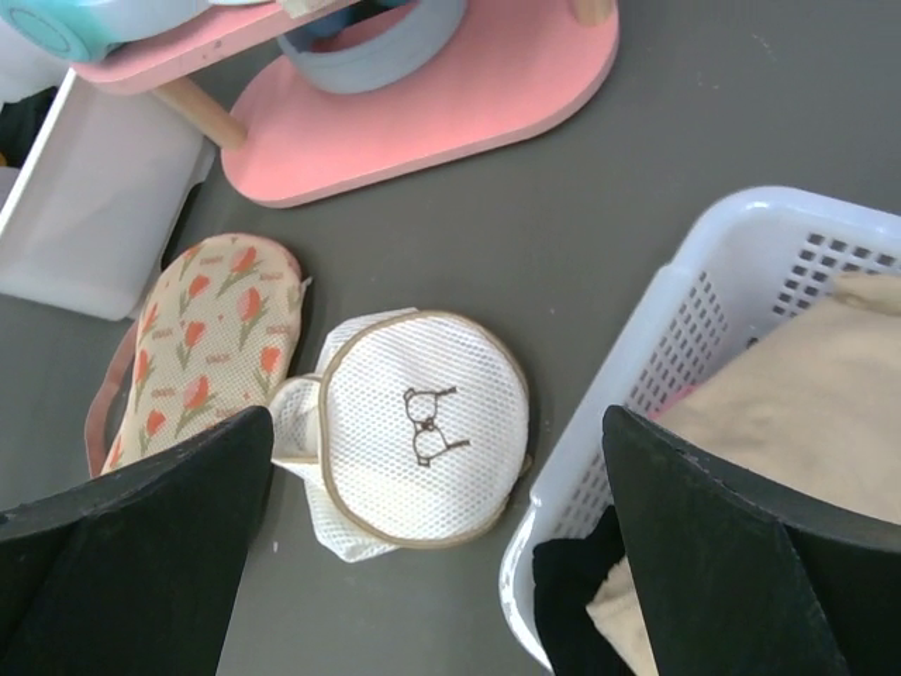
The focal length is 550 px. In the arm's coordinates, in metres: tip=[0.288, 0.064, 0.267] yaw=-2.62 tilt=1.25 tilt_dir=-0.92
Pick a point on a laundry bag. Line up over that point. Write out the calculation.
Laundry bag: pixel (404, 433)
Spot straight below the gripper: (548, 476)
Offset right in the picture ~ -0.114 m
Offset up in the picture ~ 0.041 m
Picture right, in the arm's axes = (cos(yaw), sin(yaw)) = (cos(-2.62), sin(-2.62)) = (-0.867, -0.498)
Picture up, in the arm's axes = (-sin(yaw), cos(yaw)) = (0.498, -0.867)
Move = offset right * picture right + offset up * picture up = -0.114 * (-0.867, -0.498) + 0.041 * (0.498, -0.867) = (0.119, 0.021) m
Target = tip + move = (0.288, 0.064) + (0.119, 0.021) = (0.407, 0.085) m
Distance to move = sqrt(0.119**2 + 0.021**2) = 0.121 m
Lined up before moving (within 0.02 m)? 0.121 >= 0.02, so no
